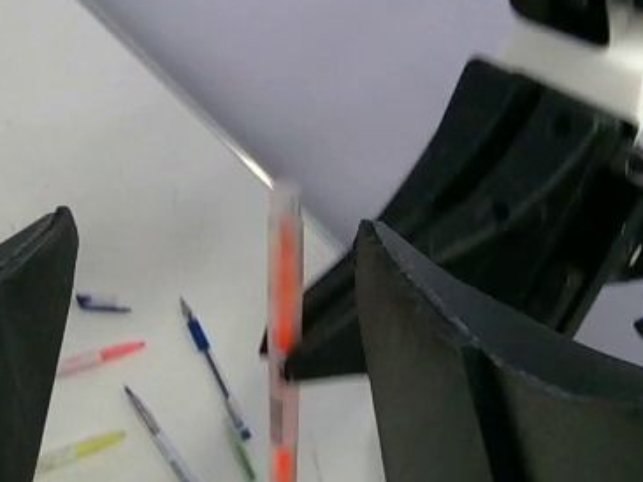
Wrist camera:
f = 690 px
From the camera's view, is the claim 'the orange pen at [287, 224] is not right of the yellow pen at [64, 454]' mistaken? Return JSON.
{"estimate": "yes"}
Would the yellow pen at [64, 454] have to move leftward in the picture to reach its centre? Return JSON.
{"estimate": "no"}
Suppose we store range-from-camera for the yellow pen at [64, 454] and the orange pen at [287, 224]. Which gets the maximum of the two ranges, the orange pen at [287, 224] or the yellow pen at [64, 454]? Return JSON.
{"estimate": "the yellow pen"}
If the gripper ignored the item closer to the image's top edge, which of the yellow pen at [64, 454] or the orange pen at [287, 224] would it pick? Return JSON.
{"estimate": "the yellow pen"}
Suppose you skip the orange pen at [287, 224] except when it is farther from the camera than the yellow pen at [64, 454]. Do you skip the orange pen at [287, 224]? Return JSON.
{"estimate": "yes"}
